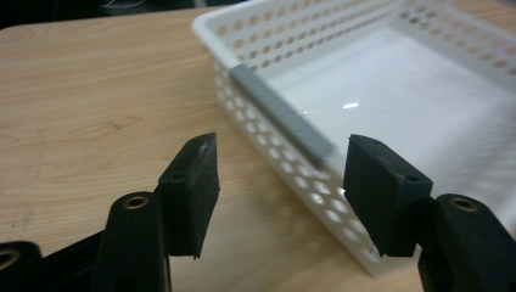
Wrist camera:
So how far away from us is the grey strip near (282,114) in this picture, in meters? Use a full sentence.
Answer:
From where the picture was taken, the grey strip near (282,114) is about 0.148 m away.
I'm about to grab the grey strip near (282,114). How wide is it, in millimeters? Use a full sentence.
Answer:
To grasp the grey strip near (282,114), the gripper must open about 14 mm.
